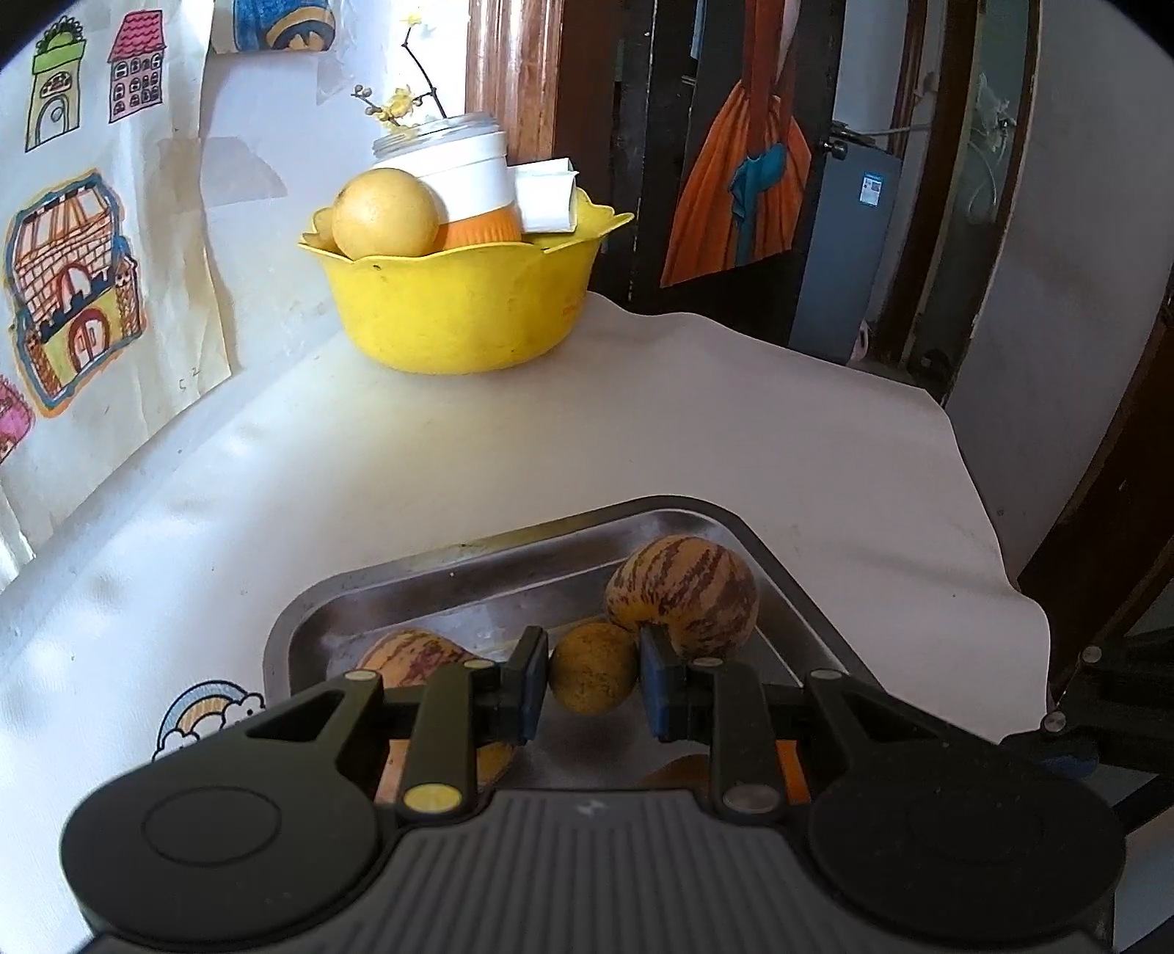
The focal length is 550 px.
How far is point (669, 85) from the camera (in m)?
0.517
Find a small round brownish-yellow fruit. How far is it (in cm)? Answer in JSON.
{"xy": [593, 665], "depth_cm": 14.1}
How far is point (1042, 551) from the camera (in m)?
0.739
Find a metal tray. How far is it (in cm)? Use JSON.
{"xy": [470, 558], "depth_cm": 21.3}
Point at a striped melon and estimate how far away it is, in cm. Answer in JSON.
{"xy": [683, 599], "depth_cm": 16.8}
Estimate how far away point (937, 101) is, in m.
1.301
